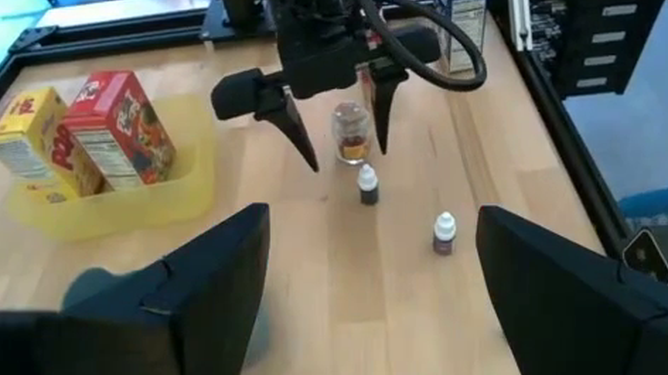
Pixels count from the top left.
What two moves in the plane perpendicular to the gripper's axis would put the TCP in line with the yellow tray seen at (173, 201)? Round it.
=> 0.16 meters left / 0.14 meters down.
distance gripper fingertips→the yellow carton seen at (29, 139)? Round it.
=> About 0.40 meters.
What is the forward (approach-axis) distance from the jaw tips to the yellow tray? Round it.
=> About 0.29 meters.
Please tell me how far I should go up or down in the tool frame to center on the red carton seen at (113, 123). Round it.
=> 0.07 meters down.
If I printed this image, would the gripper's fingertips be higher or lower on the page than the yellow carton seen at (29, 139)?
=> Lower.
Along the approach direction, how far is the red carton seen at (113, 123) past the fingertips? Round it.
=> About 0.30 meters.
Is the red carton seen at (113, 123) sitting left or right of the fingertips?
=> Left.
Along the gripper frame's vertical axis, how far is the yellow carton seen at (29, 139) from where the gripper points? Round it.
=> 0.08 meters down.
